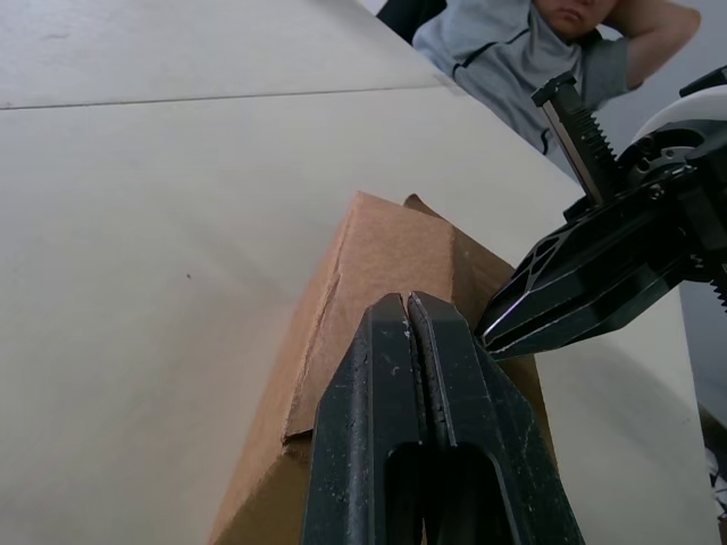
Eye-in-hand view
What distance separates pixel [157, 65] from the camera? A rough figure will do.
0.25 m, roughly.
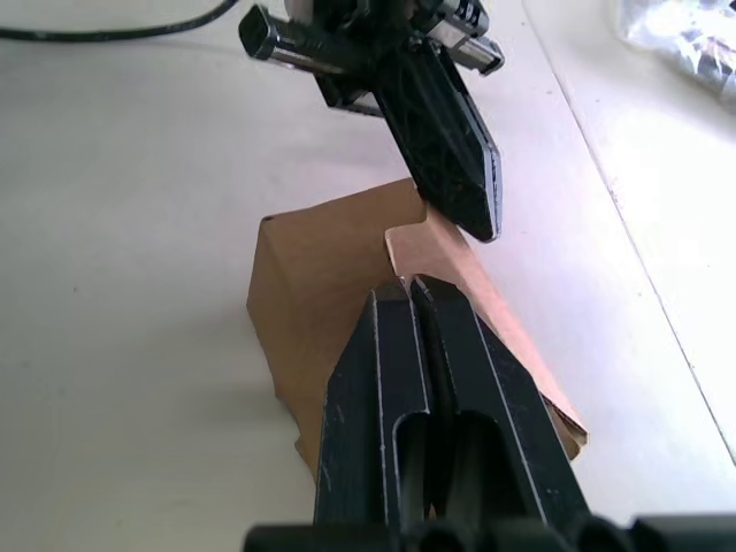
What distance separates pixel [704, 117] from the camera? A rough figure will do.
0.35 m, roughly.
